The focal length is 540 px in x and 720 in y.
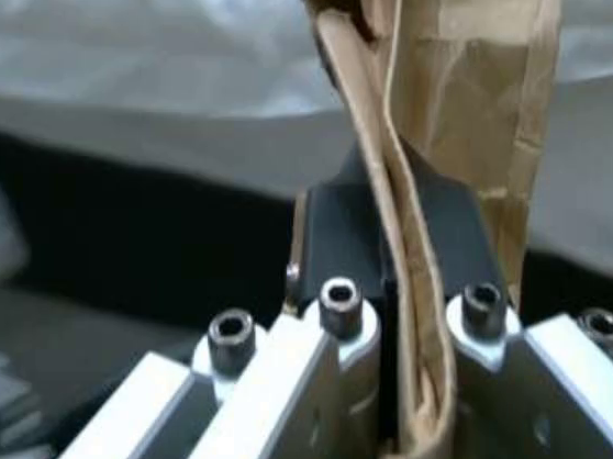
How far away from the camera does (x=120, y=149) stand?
0.512 m

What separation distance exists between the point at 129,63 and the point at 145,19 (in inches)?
1.30

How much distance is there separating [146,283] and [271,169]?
169 millimetres

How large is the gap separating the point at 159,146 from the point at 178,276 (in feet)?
0.357

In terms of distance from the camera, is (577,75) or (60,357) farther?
(60,357)

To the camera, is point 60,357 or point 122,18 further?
point 60,357

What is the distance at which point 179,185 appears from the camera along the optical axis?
1.757ft

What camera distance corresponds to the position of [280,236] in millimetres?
539

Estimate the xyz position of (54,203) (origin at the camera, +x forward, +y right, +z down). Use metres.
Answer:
(0.556, -0.254, -0.020)

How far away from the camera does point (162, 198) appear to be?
1.778ft

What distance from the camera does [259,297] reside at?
0.554m

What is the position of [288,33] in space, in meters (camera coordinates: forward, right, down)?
(0.427, -0.014, -0.118)

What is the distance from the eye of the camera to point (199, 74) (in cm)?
44.1

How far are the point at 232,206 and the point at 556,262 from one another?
32.4 centimetres

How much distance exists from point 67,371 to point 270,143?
0.320 metres

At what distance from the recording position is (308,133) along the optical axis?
1.523 feet

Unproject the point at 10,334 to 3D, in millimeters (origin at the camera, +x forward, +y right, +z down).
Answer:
(617, -326, 86)

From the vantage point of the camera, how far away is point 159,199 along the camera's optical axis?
0.543 meters

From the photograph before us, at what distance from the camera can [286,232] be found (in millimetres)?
537

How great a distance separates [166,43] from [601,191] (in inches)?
15.62
